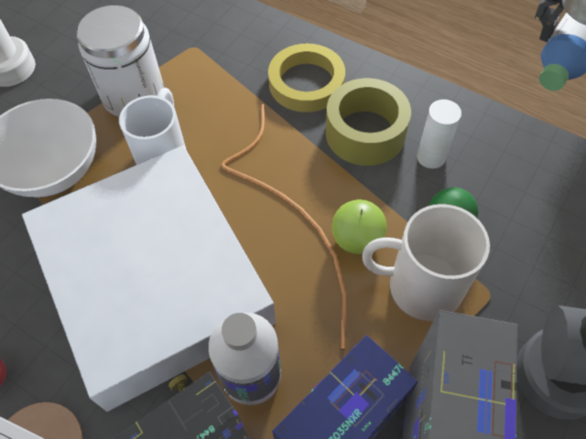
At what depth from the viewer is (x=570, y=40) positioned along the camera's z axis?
69.6cm

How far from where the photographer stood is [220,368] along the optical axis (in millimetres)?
536

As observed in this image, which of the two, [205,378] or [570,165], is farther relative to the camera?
[570,165]

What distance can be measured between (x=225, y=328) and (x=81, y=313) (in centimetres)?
18.4

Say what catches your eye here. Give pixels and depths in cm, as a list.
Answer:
- bottle [246,358]: 52.4 cm

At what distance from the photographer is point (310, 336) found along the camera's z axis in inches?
25.72

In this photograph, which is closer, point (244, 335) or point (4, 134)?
point (244, 335)

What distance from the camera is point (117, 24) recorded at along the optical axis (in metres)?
0.73

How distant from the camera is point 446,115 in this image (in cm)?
69.6

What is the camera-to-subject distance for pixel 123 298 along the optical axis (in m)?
0.62

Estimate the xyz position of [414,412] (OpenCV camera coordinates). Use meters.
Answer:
(0.110, 0.175, 0.543)

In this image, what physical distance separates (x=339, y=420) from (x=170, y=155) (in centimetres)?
36.2

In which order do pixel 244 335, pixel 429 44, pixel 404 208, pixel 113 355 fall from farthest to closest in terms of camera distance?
1. pixel 429 44
2. pixel 404 208
3. pixel 113 355
4. pixel 244 335

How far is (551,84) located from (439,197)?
0.20 metres

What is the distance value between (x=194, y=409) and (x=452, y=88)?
1.934ft

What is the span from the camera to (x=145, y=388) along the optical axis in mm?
617

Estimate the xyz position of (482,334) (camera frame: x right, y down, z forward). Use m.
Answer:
(0.154, 0.093, 0.484)

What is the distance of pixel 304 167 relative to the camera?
2.516ft
